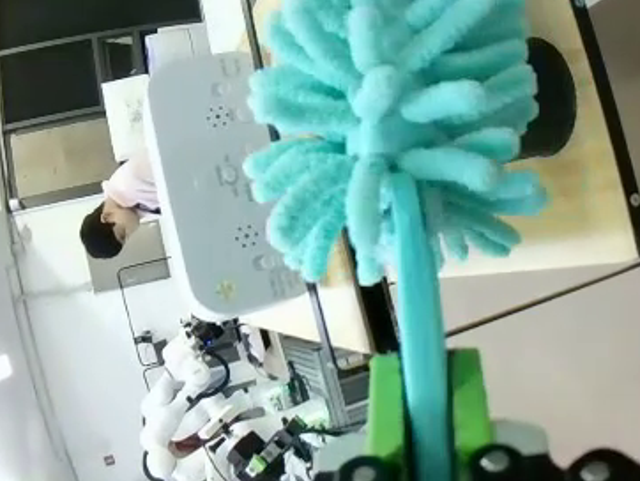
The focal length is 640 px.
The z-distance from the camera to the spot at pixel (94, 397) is 6.0m.
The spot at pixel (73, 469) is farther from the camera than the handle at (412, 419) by 5.8m.
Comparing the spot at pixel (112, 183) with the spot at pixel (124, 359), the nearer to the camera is the spot at pixel (112, 183).
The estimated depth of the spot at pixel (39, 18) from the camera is 6.1m.
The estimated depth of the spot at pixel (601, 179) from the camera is 0.4m.
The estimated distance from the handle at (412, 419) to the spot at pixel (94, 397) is 6.5m.
